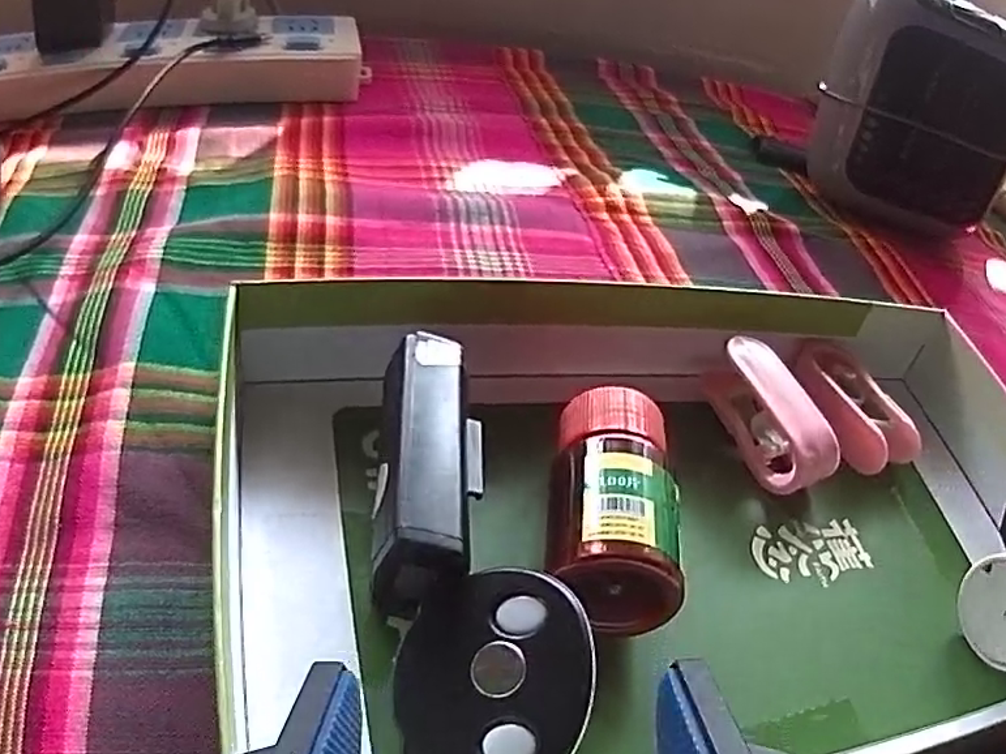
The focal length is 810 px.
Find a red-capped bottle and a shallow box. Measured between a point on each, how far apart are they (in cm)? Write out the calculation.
Red-capped bottle: pixel (613, 502), depth ≈ 17.1 cm
Shallow box: pixel (298, 320), depth ≈ 20.8 cm
Difference in the image plane ≈ 9.2 cm
Depth difference = 20.8 - 17.1 = 3.7 cm
Distance = √(difference in the image plane² + depth difference²) = √(9.2² + 3.7²) = 9.9 cm
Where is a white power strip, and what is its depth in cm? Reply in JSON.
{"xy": [185, 80], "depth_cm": 33.4}
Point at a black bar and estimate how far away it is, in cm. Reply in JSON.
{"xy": [424, 463], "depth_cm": 17.6}
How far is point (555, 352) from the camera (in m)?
0.231
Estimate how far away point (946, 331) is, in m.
0.256
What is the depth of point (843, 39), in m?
0.342
